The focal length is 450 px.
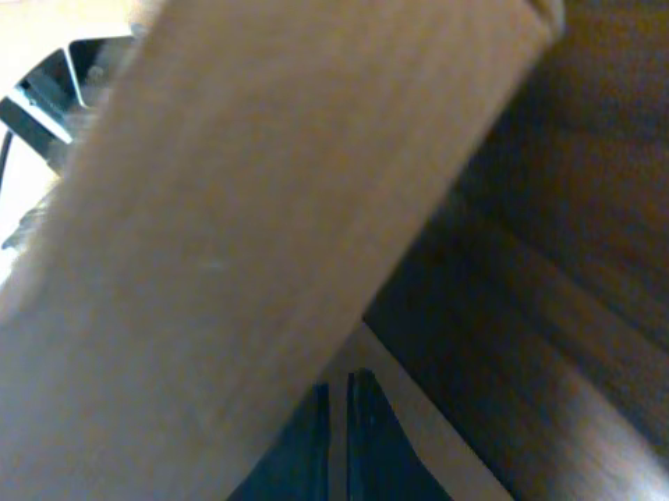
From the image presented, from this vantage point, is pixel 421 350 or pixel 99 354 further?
pixel 421 350

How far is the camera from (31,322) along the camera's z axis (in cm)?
5.0

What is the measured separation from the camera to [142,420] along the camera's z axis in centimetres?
6.0

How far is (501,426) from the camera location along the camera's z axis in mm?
103

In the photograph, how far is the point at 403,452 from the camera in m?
0.064

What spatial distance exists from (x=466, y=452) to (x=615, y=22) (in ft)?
0.335

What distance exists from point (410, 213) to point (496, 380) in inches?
2.25

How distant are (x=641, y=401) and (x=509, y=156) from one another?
0.041 metres

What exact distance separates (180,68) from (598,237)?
5.8cm

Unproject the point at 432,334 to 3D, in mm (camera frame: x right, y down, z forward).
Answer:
(27, 23, 124)

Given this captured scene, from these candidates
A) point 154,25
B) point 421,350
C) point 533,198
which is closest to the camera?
point 154,25

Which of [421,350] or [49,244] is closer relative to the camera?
[49,244]

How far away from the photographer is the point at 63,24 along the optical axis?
766 mm

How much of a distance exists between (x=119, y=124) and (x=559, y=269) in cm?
6.5

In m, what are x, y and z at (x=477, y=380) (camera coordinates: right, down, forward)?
(0.034, 0.031, 0.107)

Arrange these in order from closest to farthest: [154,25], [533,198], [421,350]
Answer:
[154,25] < [533,198] < [421,350]

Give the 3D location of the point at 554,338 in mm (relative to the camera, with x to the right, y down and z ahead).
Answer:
(38, 15, 78)

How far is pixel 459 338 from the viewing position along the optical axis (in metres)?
0.110

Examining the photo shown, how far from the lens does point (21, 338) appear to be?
50 mm

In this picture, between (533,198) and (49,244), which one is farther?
(533,198)

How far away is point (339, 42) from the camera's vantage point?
49 millimetres

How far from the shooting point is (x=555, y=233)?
0.071 meters

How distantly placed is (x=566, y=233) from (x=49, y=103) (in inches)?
14.13
